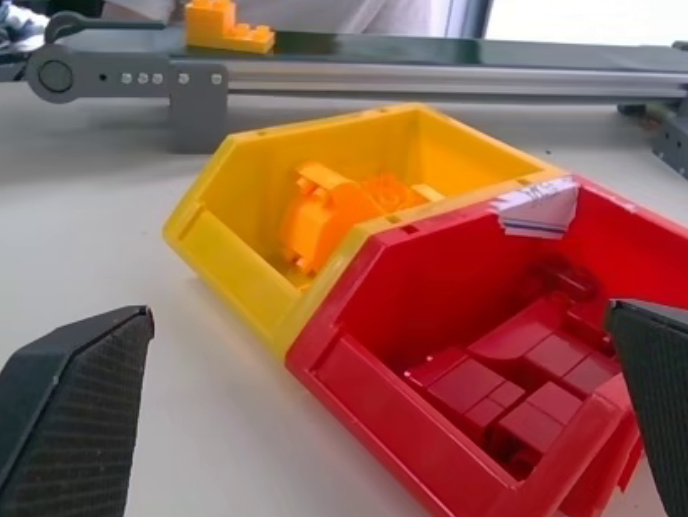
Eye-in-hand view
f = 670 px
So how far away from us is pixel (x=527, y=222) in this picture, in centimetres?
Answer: Looks like 32cm.
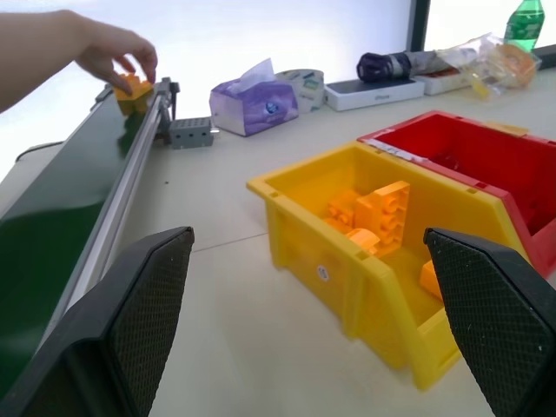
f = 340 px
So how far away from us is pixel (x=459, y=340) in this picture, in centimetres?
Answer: Looks like 8cm.
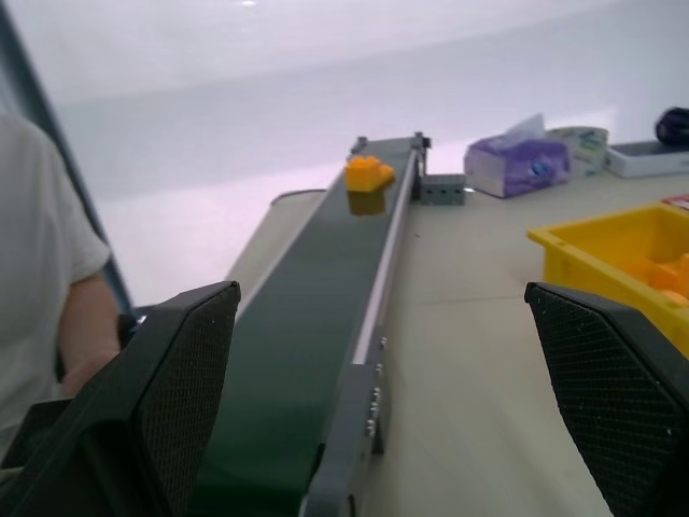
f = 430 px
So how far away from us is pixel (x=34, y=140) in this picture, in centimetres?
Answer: Looks like 61cm.
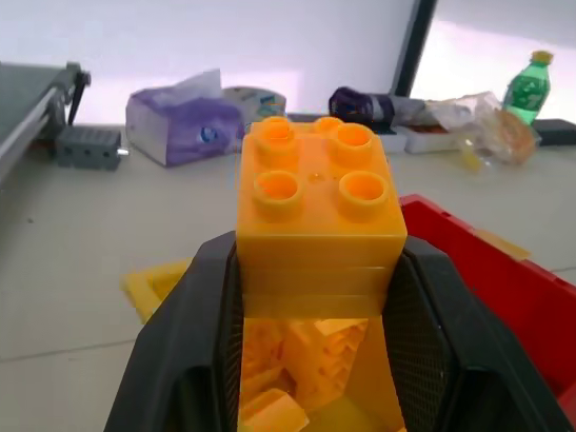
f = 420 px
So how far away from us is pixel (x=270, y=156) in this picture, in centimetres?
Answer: Looks like 9cm.
